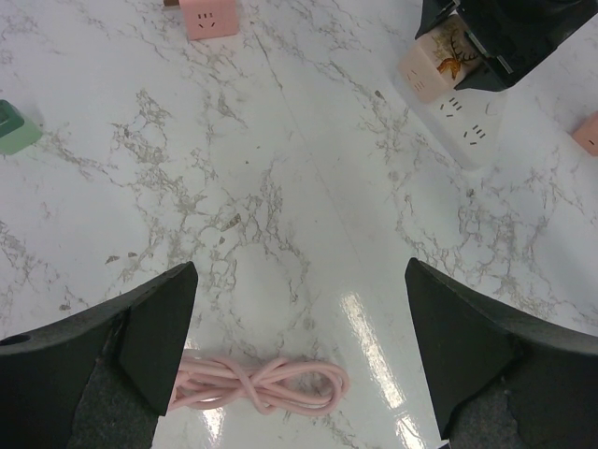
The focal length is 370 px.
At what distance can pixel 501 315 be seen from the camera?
0.292 ft

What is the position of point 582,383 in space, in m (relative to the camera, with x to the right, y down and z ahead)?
(0.042, 0.024, 0.055)

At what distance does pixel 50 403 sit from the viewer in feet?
0.212

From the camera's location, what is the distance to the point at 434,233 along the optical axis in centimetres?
42.1

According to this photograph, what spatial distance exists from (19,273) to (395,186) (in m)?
0.406

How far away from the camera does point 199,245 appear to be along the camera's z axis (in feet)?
1.267

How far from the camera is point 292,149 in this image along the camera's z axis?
1.384ft

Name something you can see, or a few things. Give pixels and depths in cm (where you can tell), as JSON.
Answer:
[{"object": "green block", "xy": [14, 126], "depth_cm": 35.5}, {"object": "coiled pink cable", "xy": [257, 383]}]

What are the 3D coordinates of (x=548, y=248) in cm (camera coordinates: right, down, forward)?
(29.3, 2.7, 43.4)

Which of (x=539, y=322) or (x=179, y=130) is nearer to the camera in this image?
(x=539, y=322)

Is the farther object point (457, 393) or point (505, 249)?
point (505, 249)

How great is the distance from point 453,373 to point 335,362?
29.2cm

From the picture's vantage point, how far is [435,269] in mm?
131

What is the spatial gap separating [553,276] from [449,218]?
0.141 metres

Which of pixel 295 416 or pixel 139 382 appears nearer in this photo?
pixel 139 382

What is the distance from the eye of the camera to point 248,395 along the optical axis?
0.322 meters

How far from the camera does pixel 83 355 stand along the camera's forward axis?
0.242ft

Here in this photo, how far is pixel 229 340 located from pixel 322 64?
0.340 meters
